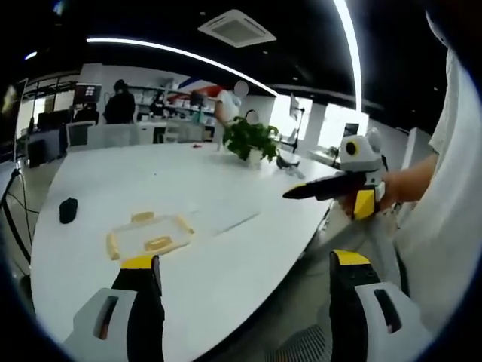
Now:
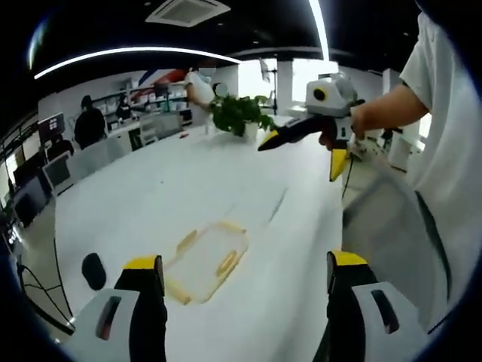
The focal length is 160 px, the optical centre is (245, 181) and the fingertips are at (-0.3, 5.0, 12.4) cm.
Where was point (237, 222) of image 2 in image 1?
[190, 222]
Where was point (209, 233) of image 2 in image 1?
[164, 222]
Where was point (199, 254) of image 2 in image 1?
[146, 232]
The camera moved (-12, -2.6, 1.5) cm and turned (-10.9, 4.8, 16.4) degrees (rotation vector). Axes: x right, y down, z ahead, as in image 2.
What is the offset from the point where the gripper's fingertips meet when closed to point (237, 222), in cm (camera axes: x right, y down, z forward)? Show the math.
Match in image 1: (190, 222)
Lens distortion: small
Without the rotation = (190, 222) rotated by (10.9, -4.8, -16.4) degrees = (187, 207)
Parallax in x = 187 - 237 = -50 px
Pixels from centre = 187 - 245 = -58 px
Depth = (focal length * move right - pixels from centre * move ahead) / parallax = (160 * (-12) - (-58) * 1.5) / (-50) = (-1920 - (-87)) / (-50) = -1833 / (-50) = 36.7 cm
Right of the camera ~ -1.7 cm
Down from the camera ~ 9.5 cm
Offset = (right, down, depth) - fingertips = (-1.7, 9.5, 36.7) - (-0.3, 5.0, 12.4) = (-1.4, 4.5, 24.3) cm
Between the fingers? no
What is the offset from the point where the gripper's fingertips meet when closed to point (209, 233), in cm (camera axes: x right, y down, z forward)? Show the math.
Match in image 1: (164, 222)
Lens distortion: too large to triangulate
Estimated depth ~ 33.5 cm
Right of the camera ~ -7.8 cm
Down from the camera ~ 11.4 cm
Offset = (right, down, depth) - fingertips = (-7.8, 11.4, 33.5) - (-0.3, 5.0, 12.4) = (-7.5, 6.4, 21.1) cm
Between the fingers? no
